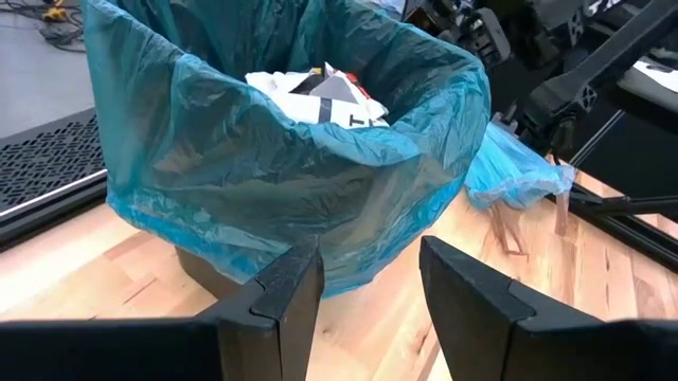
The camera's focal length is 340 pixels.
The pale sky-blue crinkly plastic bag at (x=238, y=180) is located 78 millimeters from the end effector's fingertips.
